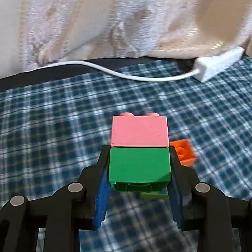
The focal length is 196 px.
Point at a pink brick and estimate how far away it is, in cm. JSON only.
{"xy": [139, 131], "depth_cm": 10.6}
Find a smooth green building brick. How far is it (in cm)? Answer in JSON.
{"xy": [139, 165], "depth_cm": 9.5}
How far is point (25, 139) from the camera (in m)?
0.242
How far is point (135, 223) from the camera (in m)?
0.182
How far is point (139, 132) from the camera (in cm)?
10.6
